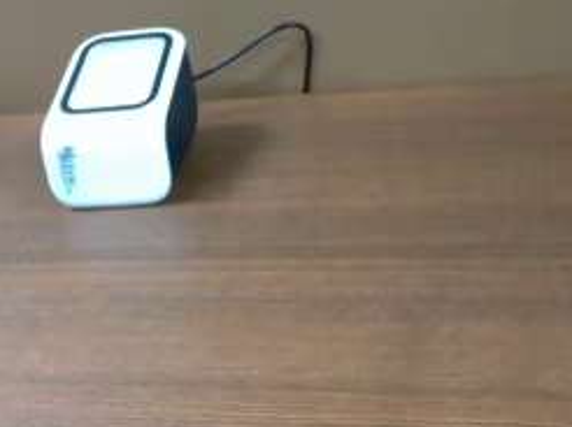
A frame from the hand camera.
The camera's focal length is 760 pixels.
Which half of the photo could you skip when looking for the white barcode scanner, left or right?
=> right
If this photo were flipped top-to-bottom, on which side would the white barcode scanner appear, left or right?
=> left
